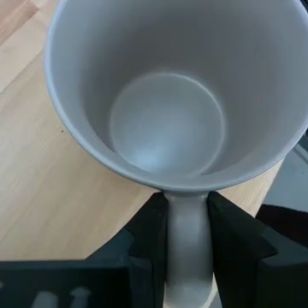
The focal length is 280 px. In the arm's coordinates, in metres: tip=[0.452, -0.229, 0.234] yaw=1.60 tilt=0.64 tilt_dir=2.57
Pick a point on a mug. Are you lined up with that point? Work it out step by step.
Mug: pixel (177, 94)
Spot straight below the gripper: (126, 204)
Error right in the picture ~ 0.009 m
Error up in the picture ~ 0.057 m
Picture right, in the arm's axes = (cos(yaw), sin(yaw)) = (cos(1.60), sin(1.60)) = (-0.029, 1.000)
Picture up, in the arm's axes = (-sin(yaw), cos(yaw)) = (-1.000, -0.029)
Move = error right * picture right + error up * picture up = 0.009 * (-0.029, 1.000) + 0.057 * (-1.000, -0.029) = (-0.057, 0.007) m
Goal = tip + move = (0.452, -0.229) + (-0.057, 0.007) = (0.395, -0.222) m
Length of the move = sqrt((-0.057)**2 + 0.007**2) = 0.057 m
Lined up (within 0.02 m)? 0.057 >= 0.02, so no
